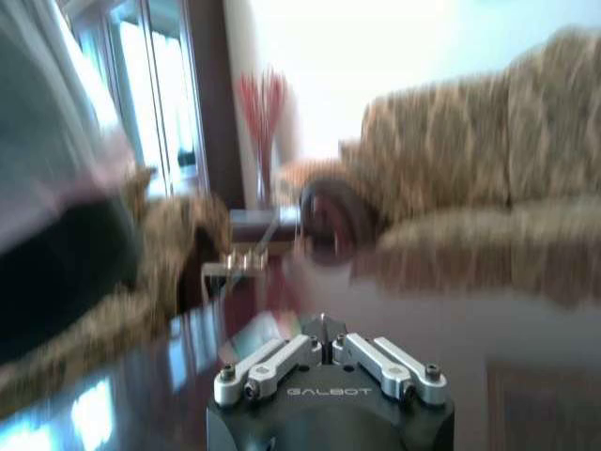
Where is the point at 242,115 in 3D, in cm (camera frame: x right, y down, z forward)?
(-51.6, -73.1, 258.6)

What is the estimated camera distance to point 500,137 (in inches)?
58.62

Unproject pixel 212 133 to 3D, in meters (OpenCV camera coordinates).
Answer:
(-0.704, -0.559, 2.361)

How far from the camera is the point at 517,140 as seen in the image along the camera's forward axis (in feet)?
4.76

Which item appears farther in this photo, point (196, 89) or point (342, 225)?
point (196, 89)

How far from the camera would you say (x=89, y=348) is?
0.68 m

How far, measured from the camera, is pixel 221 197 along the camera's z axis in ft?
7.86

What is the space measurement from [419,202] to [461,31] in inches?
37.16

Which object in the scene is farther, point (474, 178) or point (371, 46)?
point (371, 46)

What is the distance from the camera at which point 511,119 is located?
1.48 meters

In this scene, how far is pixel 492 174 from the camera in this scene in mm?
1484

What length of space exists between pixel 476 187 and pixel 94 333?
63.03 inches

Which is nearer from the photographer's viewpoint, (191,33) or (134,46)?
(191,33)

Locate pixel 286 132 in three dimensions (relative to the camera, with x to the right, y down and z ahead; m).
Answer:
(-0.131, -0.579, 2.402)

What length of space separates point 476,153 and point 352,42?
3.370 ft

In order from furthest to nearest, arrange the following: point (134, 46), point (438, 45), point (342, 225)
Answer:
point (134, 46) > point (438, 45) > point (342, 225)

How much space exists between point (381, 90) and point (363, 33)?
318 mm

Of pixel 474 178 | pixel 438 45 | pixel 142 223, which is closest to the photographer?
pixel 142 223

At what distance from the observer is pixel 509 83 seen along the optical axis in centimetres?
150.5

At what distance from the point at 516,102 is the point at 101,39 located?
3170mm

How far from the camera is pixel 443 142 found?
1589mm

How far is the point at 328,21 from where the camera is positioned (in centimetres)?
214.9

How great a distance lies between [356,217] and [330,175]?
0.18 metres
